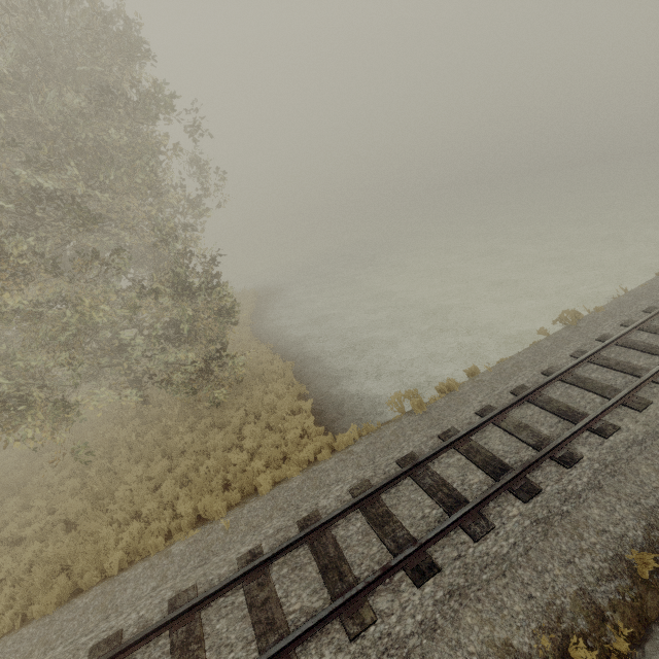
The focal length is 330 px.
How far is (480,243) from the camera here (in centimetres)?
3023

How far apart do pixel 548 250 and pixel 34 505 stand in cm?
3147

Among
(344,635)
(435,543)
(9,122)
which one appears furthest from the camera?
(9,122)

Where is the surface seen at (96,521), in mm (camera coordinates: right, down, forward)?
(-6509, 5359, 9195)

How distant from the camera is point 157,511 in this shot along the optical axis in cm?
941

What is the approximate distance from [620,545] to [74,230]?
15578 millimetres

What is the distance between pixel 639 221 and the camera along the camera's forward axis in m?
26.0

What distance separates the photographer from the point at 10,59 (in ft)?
23.1

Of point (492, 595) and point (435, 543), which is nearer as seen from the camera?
point (492, 595)

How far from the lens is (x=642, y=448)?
7.41 m

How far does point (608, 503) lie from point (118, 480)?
13.2 metres

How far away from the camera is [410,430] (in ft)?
31.2

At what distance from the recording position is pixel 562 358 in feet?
35.1

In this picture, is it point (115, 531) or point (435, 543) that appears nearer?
point (435, 543)

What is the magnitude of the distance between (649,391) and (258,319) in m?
20.0

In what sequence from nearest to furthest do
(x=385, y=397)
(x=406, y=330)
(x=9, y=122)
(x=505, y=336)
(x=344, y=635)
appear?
(x=344, y=635) → (x=9, y=122) → (x=385, y=397) → (x=505, y=336) → (x=406, y=330)

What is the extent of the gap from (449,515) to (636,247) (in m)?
24.4

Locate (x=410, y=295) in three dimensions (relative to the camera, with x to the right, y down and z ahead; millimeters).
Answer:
(5378, -2295, 21922)

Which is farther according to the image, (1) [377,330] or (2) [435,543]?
(1) [377,330]

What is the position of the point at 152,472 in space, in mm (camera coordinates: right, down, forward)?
(-5753, 4646, 10734)

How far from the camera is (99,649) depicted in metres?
6.03
